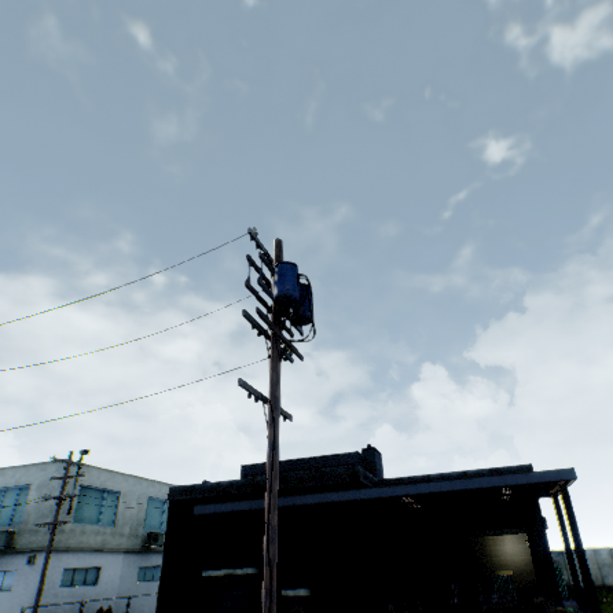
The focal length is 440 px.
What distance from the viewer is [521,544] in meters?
24.4

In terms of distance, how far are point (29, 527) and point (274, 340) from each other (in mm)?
26789

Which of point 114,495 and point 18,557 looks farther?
point 114,495

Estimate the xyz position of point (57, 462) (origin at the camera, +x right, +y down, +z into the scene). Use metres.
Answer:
(-15.39, 10.06, 28.56)

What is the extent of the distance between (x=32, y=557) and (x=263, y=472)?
1420 centimetres

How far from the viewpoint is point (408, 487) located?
1681 cm

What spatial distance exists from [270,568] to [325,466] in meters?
17.2

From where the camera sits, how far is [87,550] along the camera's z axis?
2833 cm

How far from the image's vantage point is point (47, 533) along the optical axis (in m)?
26.1

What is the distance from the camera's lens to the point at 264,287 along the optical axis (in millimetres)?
8783

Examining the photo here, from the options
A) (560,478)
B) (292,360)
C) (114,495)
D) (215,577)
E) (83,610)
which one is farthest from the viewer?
(114,495)

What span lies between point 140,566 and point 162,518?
3.77 meters

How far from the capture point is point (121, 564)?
30463 mm

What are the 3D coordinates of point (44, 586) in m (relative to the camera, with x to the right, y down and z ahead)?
(-14.69, 16.13, 25.31)

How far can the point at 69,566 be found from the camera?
2695 cm

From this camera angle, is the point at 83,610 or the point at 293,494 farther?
the point at 83,610

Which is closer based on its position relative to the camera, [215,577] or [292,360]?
[292,360]

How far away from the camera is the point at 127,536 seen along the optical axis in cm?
3128

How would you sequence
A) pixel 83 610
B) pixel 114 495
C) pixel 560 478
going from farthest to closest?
1. pixel 114 495
2. pixel 83 610
3. pixel 560 478

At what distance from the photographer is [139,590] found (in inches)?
1232

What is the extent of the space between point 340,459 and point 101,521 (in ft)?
58.8

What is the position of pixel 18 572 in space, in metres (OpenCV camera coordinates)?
(-16.30, 15.48, 25.75)

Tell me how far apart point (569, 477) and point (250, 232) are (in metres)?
14.5
